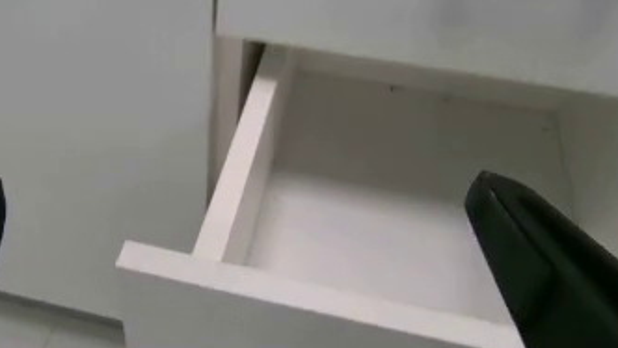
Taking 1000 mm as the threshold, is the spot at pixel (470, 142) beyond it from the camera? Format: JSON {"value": false}
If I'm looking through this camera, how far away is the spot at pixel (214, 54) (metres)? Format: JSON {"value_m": 0.467}
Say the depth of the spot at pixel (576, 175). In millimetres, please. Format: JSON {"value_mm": 634}
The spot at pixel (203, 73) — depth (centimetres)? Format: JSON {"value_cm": 47.6}
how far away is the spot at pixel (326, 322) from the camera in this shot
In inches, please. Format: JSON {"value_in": 11.9}
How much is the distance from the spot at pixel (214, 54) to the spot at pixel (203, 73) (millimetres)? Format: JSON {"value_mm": 18}
